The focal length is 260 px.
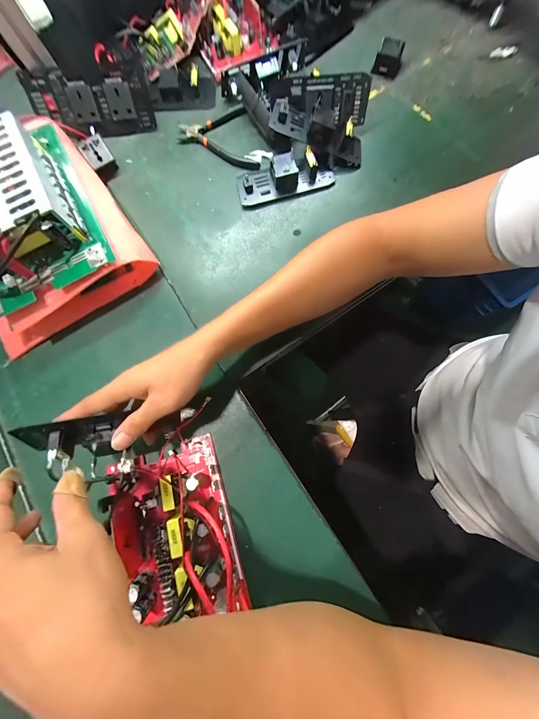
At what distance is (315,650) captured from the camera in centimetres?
19.2

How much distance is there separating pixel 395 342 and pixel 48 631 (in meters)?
0.505

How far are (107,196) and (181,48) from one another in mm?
273

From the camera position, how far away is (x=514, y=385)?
23.3 cm

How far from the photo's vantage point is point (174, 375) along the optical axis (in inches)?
9.86

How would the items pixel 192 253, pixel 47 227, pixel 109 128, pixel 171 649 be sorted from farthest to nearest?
pixel 109 128 > pixel 192 253 > pixel 47 227 > pixel 171 649

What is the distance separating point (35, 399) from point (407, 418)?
55.8cm

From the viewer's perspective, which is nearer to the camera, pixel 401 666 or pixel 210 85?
pixel 401 666

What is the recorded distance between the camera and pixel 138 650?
0.450 feet

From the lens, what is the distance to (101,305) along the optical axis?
14.36 inches

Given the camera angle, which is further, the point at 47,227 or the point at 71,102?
the point at 71,102

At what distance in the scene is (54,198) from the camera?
0.302 metres

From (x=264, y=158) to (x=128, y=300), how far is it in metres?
0.300

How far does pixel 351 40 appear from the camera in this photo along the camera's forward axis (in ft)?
1.455

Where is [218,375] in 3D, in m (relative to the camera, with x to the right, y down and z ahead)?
(-0.067, 0.021, 0.337)

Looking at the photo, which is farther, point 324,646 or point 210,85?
point 210,85

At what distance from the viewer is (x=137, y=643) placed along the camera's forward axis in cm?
13.9

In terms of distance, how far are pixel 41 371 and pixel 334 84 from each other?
563mm

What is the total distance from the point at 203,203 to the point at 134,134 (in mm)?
178

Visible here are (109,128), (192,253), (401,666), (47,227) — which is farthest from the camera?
(109,128)

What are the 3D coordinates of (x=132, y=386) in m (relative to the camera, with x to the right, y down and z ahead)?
(-0.132, 0.025, 0.249)

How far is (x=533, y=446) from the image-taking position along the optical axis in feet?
0.764

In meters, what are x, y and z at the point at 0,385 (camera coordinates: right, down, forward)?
(-0.360, 0.035, 0.347)
